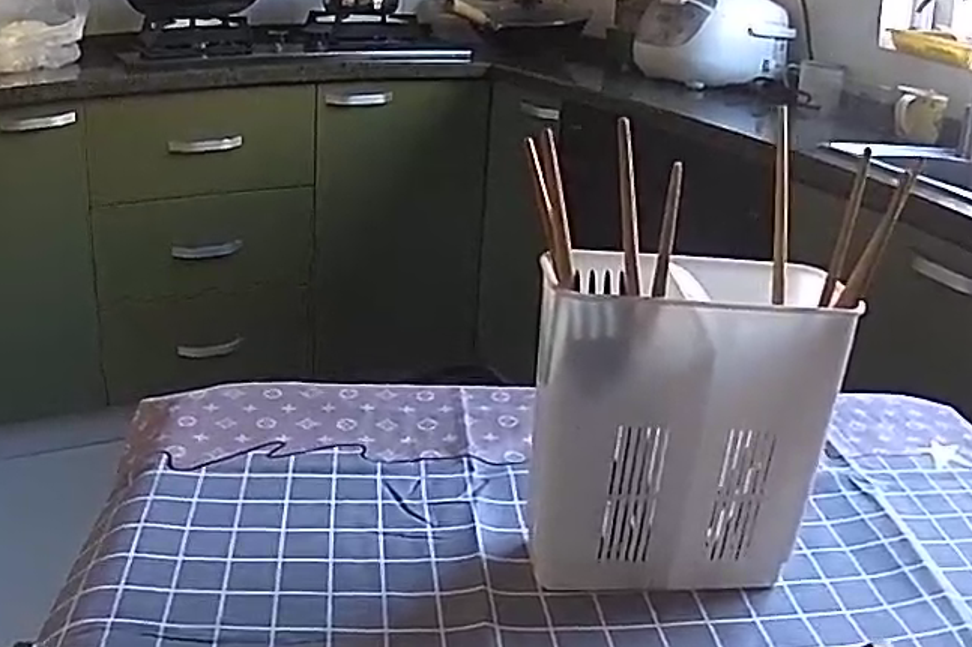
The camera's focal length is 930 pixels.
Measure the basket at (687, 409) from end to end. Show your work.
Real span ~ 16.8 cm
Edge pixels: (682, 589), (705, 258)
Apparent span = sqrt((705 - 682)**2 + (589 - 258)**2) = 332 px
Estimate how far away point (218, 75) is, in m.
1.714
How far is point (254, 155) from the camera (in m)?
1.822
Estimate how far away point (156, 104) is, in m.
1.683
